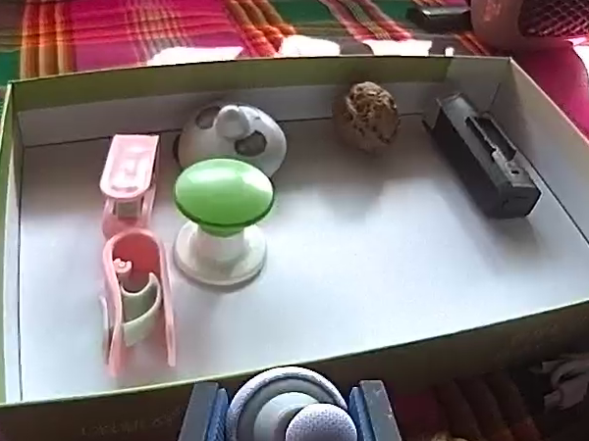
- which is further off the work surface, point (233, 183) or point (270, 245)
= point (233, 183)
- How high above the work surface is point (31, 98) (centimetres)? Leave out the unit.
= 2.9
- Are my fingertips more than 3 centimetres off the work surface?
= Yes.
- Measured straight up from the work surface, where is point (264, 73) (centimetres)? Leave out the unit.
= 3.0
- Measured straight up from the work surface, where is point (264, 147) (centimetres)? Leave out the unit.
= 2.1
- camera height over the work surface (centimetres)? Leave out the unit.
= 16.7
